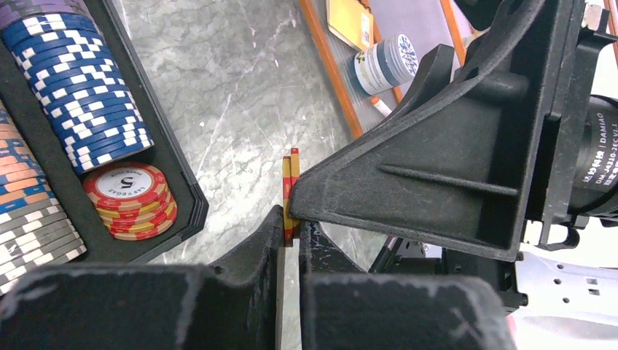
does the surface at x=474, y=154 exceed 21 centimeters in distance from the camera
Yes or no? no
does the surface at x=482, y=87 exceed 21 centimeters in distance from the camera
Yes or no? no
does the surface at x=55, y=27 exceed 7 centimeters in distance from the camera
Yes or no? yes
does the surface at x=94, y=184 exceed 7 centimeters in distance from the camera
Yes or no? yes
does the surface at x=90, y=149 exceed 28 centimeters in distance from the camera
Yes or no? no
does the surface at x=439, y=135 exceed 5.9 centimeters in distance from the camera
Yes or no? yes
